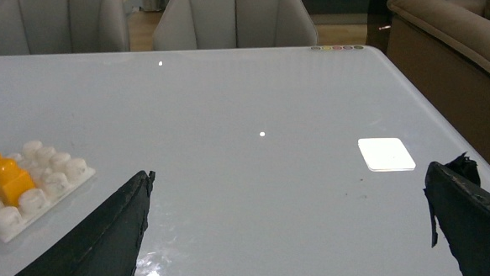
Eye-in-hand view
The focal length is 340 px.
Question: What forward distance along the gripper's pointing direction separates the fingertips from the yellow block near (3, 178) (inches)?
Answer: 9 inches

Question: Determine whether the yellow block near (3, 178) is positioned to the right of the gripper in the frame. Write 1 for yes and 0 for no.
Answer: 0

